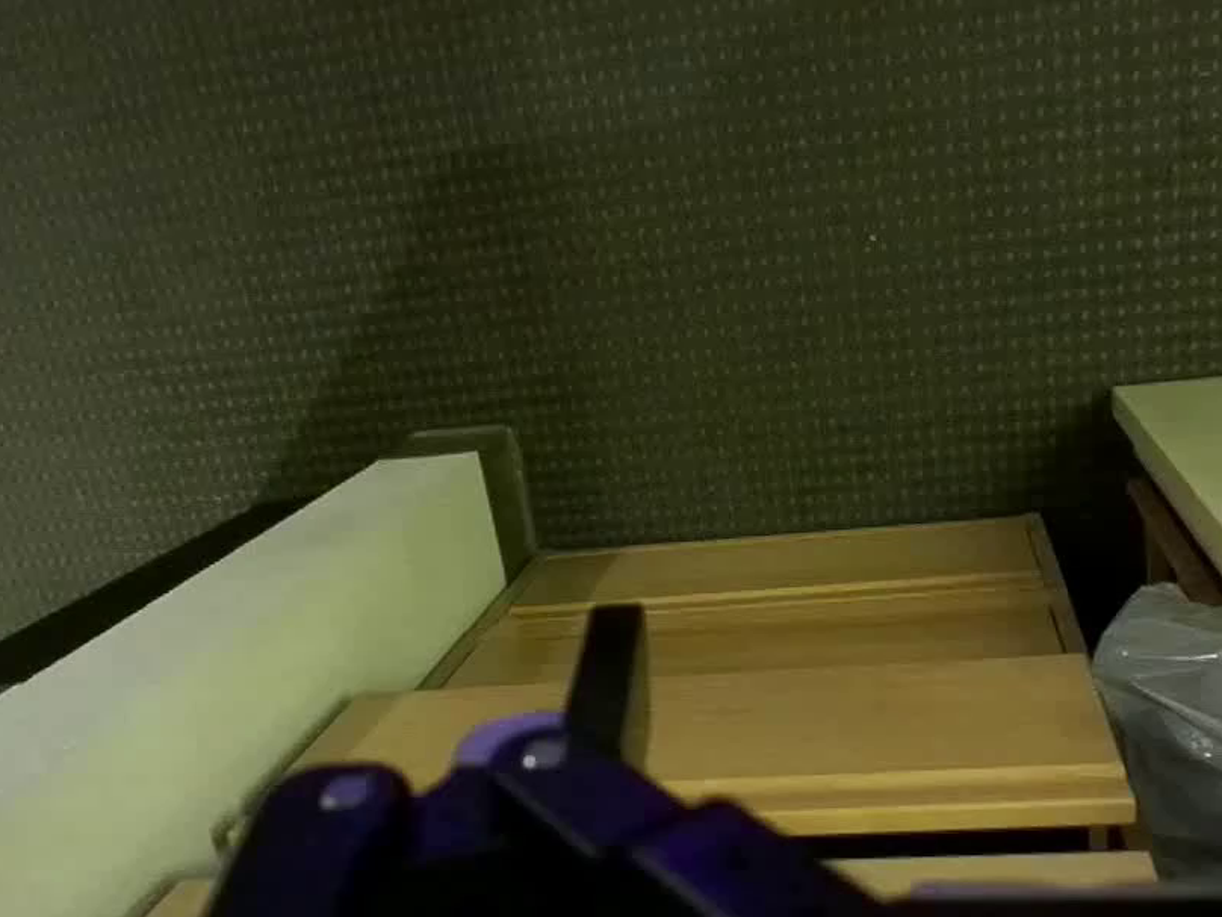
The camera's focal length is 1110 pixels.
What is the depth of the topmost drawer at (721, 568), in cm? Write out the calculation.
Real size ~ 61.5 cm
Edge pixels: (523, 581), (1035, 548)
Apparent size = sqrt((1035 - 523)**2 + (581 - 548)**2) = 513 px
Distance = focal length * real size / apparent size = 1110 * 61.5 / 513 = 133.1 cm
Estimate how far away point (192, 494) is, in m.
1.481
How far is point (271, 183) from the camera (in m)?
1.324
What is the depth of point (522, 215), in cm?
130.1
